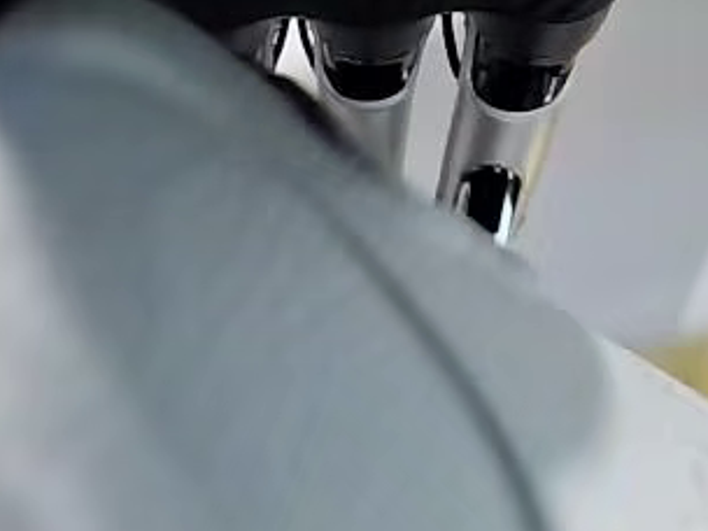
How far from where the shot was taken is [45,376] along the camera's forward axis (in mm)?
62

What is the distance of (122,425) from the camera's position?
0.06m

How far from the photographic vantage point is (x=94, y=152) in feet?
0.22

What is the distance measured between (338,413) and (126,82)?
3.7 centimetres

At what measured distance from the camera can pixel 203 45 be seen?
0.249 ft

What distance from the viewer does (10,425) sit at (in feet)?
0.20

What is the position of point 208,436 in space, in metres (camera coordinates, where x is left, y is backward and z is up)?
(0.013, -0.066, -0.016)

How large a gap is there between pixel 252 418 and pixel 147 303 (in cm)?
1.4

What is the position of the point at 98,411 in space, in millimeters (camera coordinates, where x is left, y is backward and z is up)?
(22, -63, -13)

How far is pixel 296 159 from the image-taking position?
8.2 centimetres

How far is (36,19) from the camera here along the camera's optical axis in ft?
0.21

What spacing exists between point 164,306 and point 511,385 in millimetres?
43

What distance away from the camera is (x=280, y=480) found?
0.07m

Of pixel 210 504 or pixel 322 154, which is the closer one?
pixel 210 504

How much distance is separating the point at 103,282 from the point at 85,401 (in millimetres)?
11

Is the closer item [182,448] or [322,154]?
[182,448]

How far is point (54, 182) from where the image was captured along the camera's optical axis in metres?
0.07

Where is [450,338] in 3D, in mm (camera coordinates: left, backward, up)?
(-11, -85, -8)
